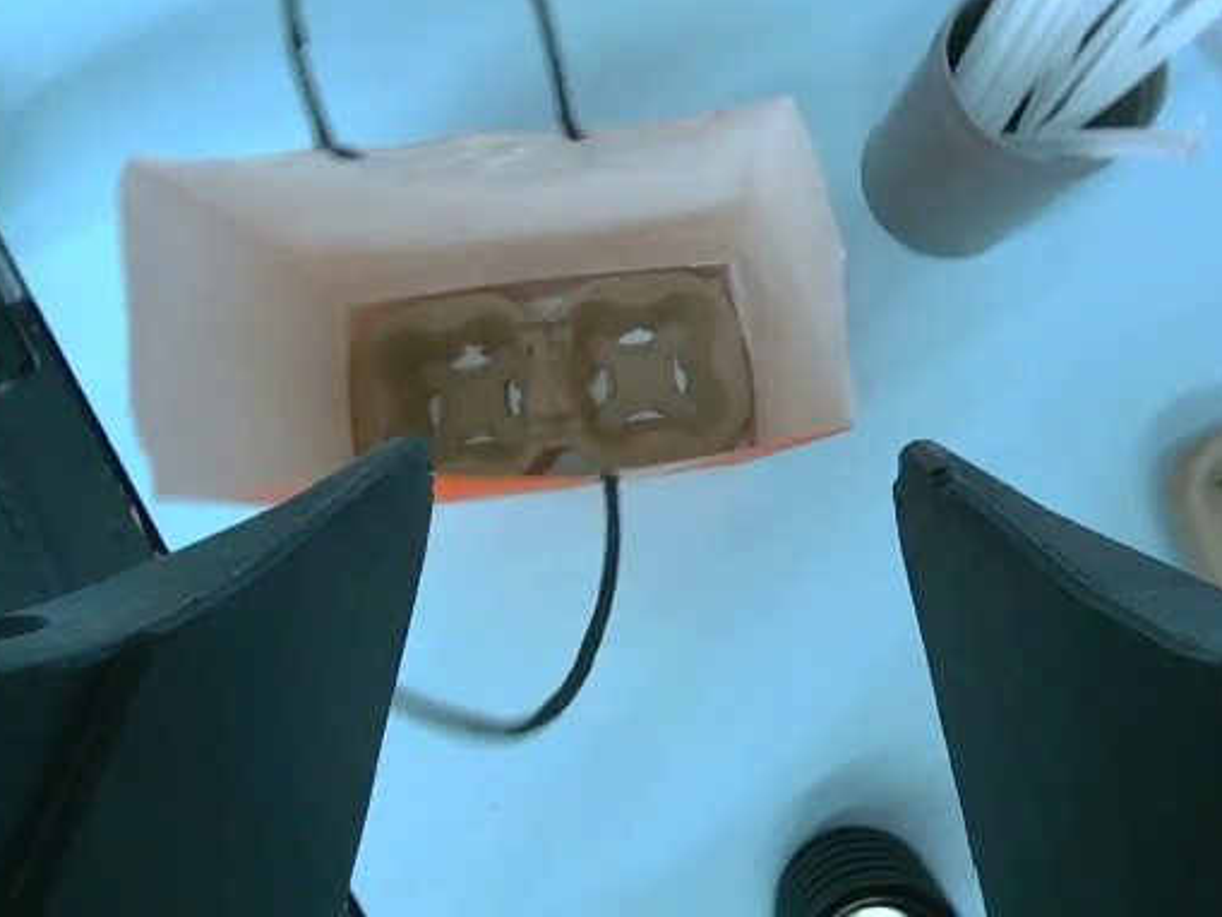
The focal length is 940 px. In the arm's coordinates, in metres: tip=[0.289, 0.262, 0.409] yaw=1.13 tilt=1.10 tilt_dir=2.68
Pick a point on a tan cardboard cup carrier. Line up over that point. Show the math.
Tan cardboard cup carrier: at (553, 306)
Where the gripper would land: (639, 521)
Offset right in the picture ≈ -0.048 m
Offset up in the picture ≈ 0.117 m
Picture right, in the arm's axes = (cos(yaw), sin(yaw)) = (cos(1.13), sin(1.13)) = (0.427, 0.904)
Picture up, in the arm's axes = (-sin(yaw), cos(yaw)) = (-0.904, 0.427)
Move = offset right × picture right + offset up × picture up = -0.048 × (0.427, 0.904) + 0.117 × (-0.904, 0.427) = (-0.126, 0.007) m
Target = tip + move = (0.289, 0.262) + (-0.126, 0.007) = (0.163, 0.269) m
Distance to move = √((-0.126)² + 0.007²) = 0.126 m
Lined up before the move (within 0.02 m)? 0.126 ≥ 0.02, so no
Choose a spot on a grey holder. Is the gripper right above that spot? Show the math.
Grey holder: at (949, 186)
Where the gripper would land: (639, 521)
Offset right in the picture ≈ 0.157 m
Offset up in the picture ≈ 0.165 m
Picture right, in the arm's axes = (cos(yaw), sin(yaw)) = (cos(1.13), sin(1.13)) = (0.427, 0.904)
Picture up, in the arm's axes = (-sin(yaw), cos(yaw)) = (-0.904, 0.427)
Move = offset right × picture right + offset up × picture up = 0.157 × (0.427, 0.904) + 0.165 × (-0.904, 0.427) = (-0.082, 0.212) m
Target = tip + move = (0.289, 0.262) + (-0.082, 0.212) = (0.207, 0.474) m
Distance to move = √((-0.082)² + 0.212²) = 0.227 m
Lined up (within 0.02 m)? 0.227 ≥ 0.02, so no
